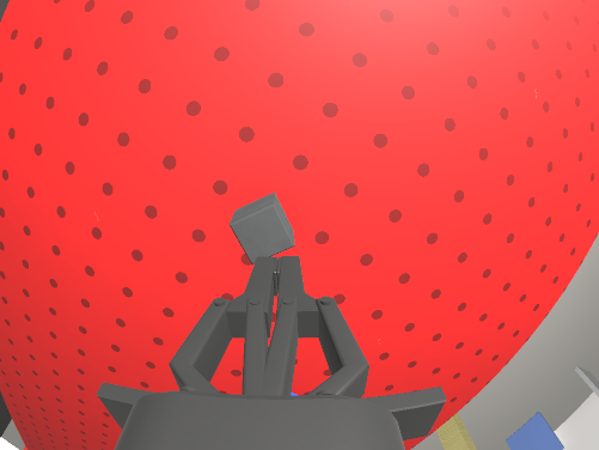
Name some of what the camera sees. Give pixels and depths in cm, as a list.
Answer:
- block (262, 227): 22.7 cm

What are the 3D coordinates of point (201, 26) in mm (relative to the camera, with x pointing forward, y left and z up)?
(202, 82, 165)

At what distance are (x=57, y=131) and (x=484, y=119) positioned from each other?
42.3 centimetres

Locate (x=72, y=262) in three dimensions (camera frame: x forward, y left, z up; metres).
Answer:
(0.267, 0.257, -0.042)

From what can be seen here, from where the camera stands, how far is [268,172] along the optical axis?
25.1cm

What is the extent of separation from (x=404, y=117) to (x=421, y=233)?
0.377 feet

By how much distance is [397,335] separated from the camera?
1.074ft

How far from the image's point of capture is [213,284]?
0.29m

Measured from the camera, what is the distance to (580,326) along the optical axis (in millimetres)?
1344

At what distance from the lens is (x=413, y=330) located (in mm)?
327

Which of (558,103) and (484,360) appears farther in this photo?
(484,360)

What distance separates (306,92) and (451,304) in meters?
0.28

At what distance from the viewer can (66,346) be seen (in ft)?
1.02

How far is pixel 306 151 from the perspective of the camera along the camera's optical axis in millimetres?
247

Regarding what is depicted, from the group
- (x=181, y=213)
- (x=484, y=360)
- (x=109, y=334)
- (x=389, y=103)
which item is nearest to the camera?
(x=389, y=103)

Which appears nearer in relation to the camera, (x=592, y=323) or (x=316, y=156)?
(x=316, y=156)

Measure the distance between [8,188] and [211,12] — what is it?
11.80 inches

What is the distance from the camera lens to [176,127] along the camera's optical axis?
231 millimetres
